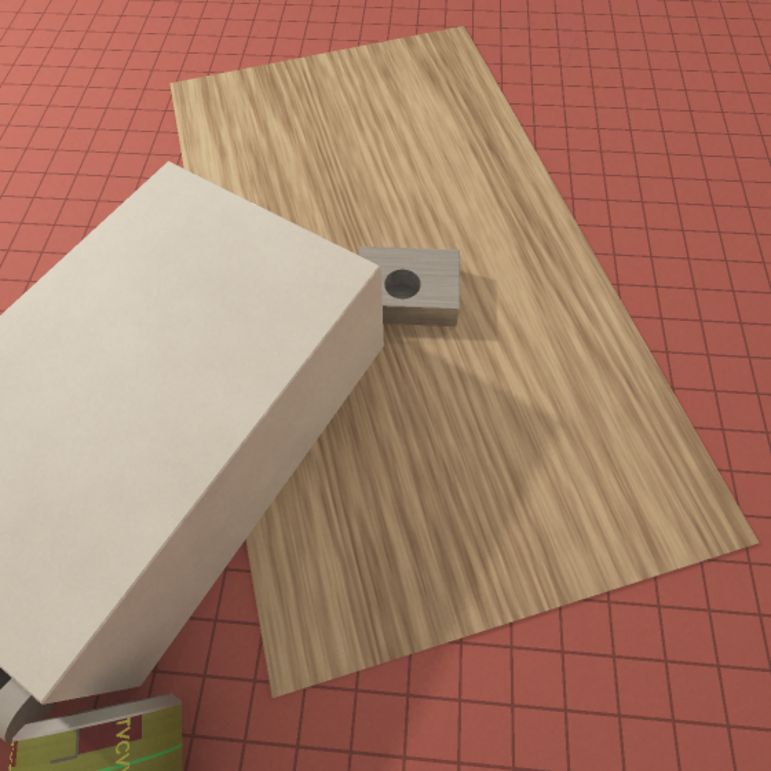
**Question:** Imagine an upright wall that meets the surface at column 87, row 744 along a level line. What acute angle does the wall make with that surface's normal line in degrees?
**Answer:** 18 degrees

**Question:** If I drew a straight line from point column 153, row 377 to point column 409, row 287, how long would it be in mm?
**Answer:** 182 mm

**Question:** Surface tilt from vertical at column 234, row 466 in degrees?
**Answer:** 1 degree

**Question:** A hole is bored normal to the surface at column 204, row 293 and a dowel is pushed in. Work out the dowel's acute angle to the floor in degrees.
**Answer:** 90 degrees

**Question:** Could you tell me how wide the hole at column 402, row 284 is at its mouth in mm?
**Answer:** 24 mm

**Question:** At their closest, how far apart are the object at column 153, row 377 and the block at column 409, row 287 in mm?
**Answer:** 6 mm

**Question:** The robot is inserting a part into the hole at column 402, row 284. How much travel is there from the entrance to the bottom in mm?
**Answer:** 16 mm

